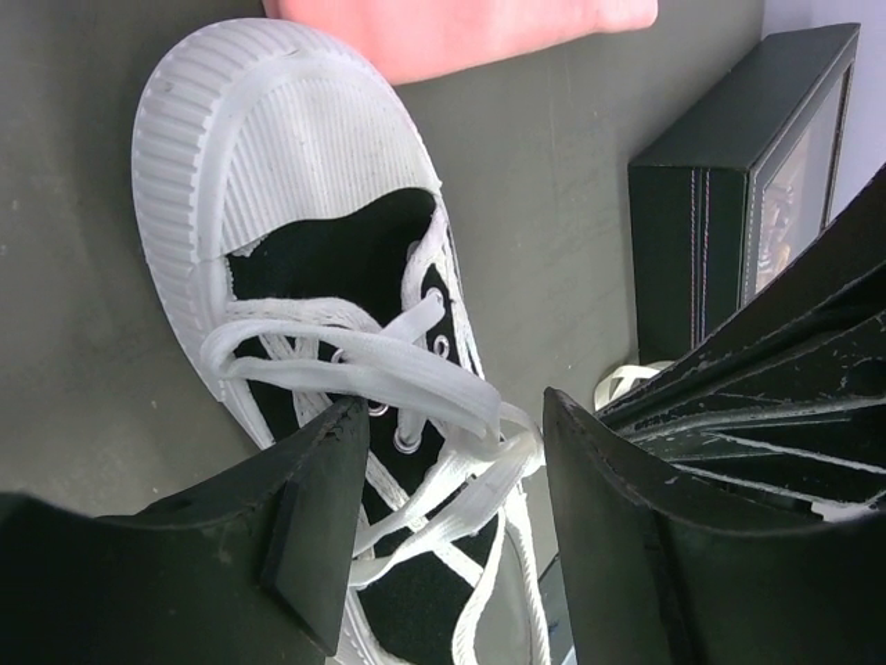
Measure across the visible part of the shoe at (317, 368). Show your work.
Real size ≈ 8.1 cm
Endpoints: (226, 405), (464, 310)
Size in the image = √((464 - 226)² + (405 - 310)²) = 256 px
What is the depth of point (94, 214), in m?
0.135
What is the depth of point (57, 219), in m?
0.130
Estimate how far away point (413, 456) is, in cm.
15.5
